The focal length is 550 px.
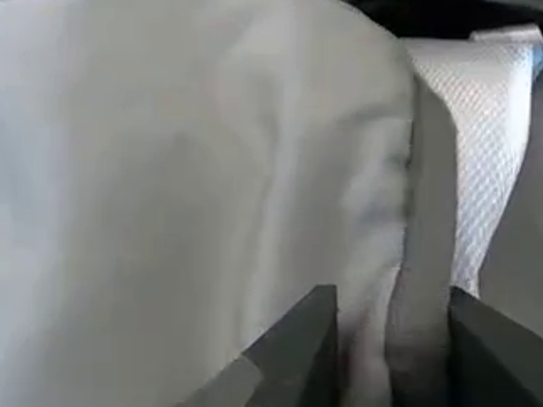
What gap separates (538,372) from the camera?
0.065m

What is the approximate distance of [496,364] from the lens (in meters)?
0.070

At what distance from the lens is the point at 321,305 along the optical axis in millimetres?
93

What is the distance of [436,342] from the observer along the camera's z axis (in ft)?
0.296
